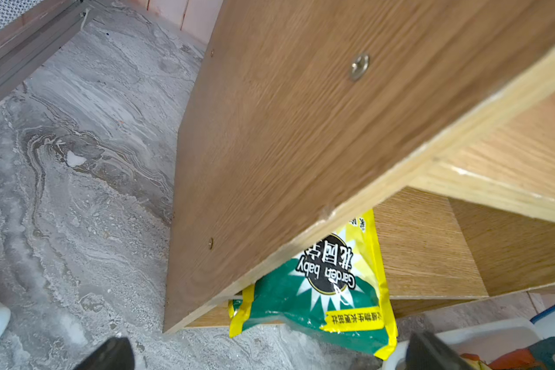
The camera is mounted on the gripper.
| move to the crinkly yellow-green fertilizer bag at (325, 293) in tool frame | right by 3.6 cm, down by 6.0 cm, forward by 7.6 cm |
